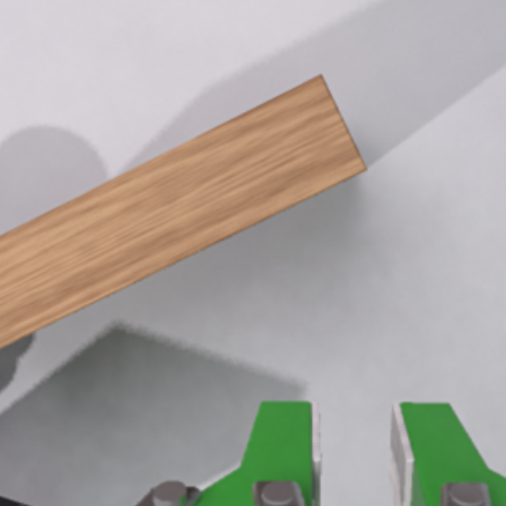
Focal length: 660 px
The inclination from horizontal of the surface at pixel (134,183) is 0 deg.
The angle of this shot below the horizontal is 80 deg.
